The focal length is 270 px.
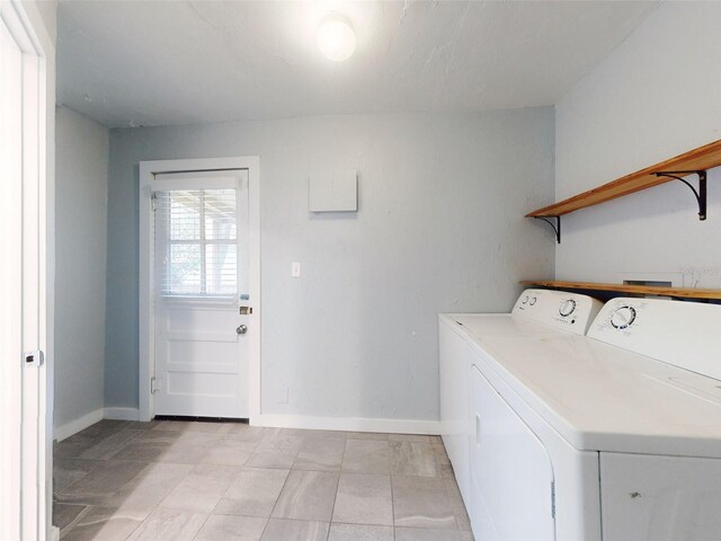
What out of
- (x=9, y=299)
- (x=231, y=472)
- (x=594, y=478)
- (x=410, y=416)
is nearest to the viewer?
(x=594, y=478)

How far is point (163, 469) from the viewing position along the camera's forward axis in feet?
5.21

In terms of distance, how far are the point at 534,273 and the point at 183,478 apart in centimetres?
251

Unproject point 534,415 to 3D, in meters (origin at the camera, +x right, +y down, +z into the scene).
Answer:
(0.42, 0.35, 0.66)

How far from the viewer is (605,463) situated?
50 cm

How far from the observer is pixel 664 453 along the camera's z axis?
0.49 meters

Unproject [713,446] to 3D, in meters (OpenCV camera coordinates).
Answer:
(0.62, 0.31, 0.48)

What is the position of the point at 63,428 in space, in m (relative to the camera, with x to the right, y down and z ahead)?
(-2.03, 1.08, 1.87)

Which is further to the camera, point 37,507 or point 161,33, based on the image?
point 161,33

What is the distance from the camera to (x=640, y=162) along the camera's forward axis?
1.27 metres

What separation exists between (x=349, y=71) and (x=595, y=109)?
4.60 feet

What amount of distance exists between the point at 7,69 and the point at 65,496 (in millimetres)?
1946

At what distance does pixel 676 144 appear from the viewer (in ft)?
3.64

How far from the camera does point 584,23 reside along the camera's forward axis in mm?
1257

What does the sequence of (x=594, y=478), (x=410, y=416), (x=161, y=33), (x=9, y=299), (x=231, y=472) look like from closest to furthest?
(x=594, y=478) < (x=9, y=299) < (x=161, y=33) < (x=231, y=472) < (x=410, y=416)

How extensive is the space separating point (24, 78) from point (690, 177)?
256cm

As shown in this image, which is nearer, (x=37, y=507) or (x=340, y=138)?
(x=37, y=507)

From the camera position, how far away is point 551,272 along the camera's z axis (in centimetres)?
190

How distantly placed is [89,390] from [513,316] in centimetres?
312

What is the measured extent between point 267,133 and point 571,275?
232cm

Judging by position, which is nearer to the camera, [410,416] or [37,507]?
[37,507]

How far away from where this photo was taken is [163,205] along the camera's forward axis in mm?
2135

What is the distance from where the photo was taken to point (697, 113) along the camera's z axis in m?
1.04
